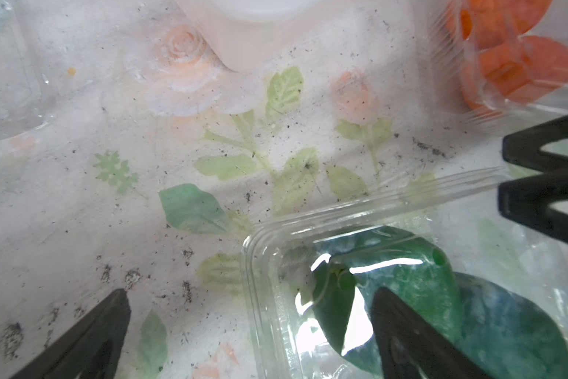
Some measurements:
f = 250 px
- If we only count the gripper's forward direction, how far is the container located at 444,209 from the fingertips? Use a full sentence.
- In the pointing direction, the distance still to close between the jaws and the container located at 444,209 is 10cm.
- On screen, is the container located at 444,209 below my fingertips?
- No.
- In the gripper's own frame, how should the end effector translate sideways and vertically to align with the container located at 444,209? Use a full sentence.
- To center the container located at 444,209 on the tool axis, the gripper moves 15cm right and 3cm down.
